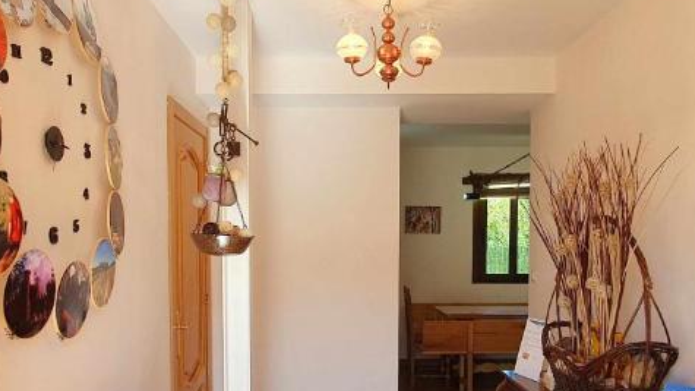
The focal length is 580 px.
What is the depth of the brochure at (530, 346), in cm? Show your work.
Edges: (538, 320), (526, 378)
Real span ≈ 33.6 cm
Span in the image = √((538 - 526)² + (378 - 320)²) = 59 px
Distance from the camera = focal length × real span / span in the image = 580 × 33.6 / 59 = 330.3 cm
